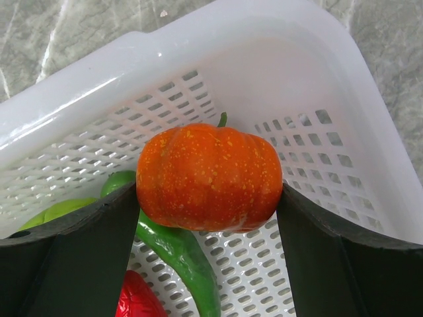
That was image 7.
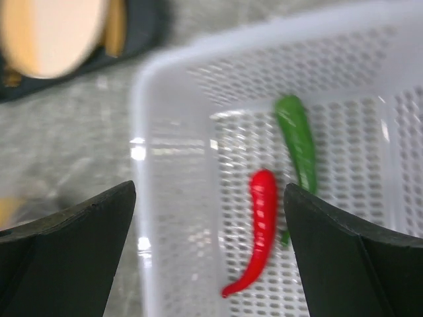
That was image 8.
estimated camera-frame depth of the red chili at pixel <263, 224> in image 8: 27 centimeters
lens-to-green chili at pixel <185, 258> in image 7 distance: 17 centimeters
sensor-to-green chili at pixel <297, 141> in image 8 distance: 26 centimeters
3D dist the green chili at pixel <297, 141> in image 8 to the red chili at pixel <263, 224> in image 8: 9 centimeters
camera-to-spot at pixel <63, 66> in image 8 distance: 38 centimeters
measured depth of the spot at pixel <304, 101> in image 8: 28 centimeters
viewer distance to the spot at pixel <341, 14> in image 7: 18 centimeters
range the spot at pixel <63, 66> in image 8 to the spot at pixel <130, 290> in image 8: 34 centimeters
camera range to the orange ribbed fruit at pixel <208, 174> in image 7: 10 centimeters
